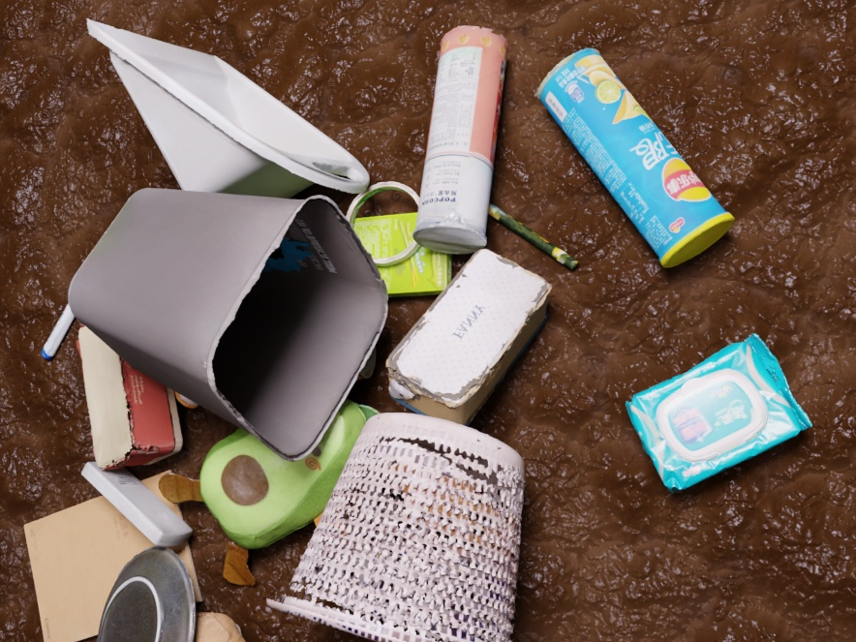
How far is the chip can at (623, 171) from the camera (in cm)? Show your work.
Edge pixels: (554, 66), (704, 250)
Real size parallel to the image plane ≈ 22.0 cm
Size in the image = √((704 − 554)² + (250 − 66)²) = 237 px
Focal length ≈ 890 px
Distance from the camera = focal length × real size / size in the image = 890 × 22.0 / 237 = 82.6 cm
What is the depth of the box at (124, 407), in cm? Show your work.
Edge pixels: (87, 327), (108, 470)
Real size parallel to the image plane ≈ 15.9 cm
Size in the image = √((108 − 87)² + (470 − 327)²) = 145 px
Distance from the camera = focal length × real size / size in the image = 890 × 15.9 / 145 = 97.6 cm
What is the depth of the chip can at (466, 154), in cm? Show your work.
Edge pixels: (473, 26), (449, 253)
Real size parallel to the image plane ≈ 22.4 cm
Size in the image = √((473 − 449)² + (253 − 26)²) = 228 px
Distance from the camera = focal length × real size / size in the image = 890 × 22.4 / 228 = 87.4 cm
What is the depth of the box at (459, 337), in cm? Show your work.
Edge pixels: (521, 266), (412, 411)
Real size parallel to the image plane ≈ 16.9 cm
Size in the image = √((521 − 412)² + (411 − 266)²) = 181 px
Distance from the camera = focal length × real size / size in the image = 890 × 16.9 / 181 = 83.1 cm
